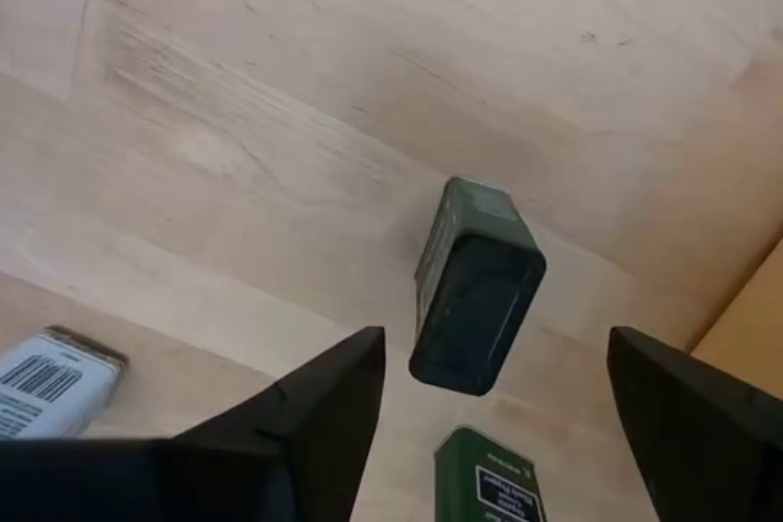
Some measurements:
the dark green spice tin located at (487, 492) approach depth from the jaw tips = 8.8cm
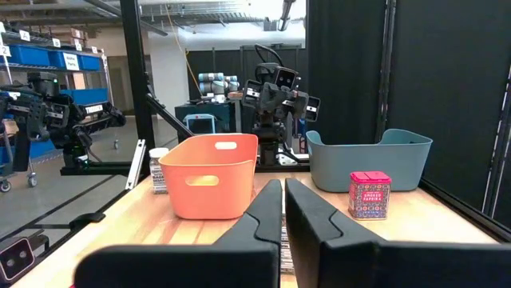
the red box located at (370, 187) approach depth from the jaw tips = 31.9cm
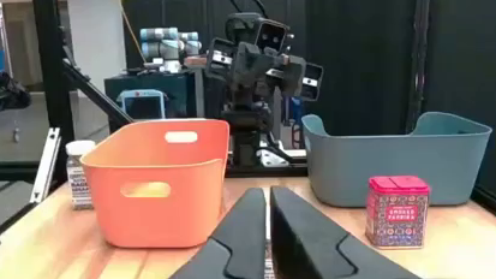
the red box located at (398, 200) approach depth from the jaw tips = 31.9cm
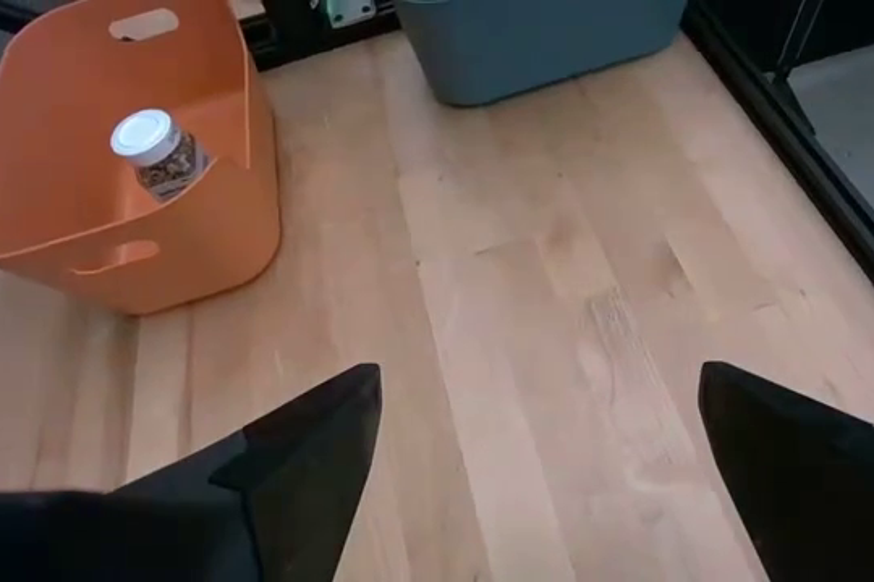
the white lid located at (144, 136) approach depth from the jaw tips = 28.6cm
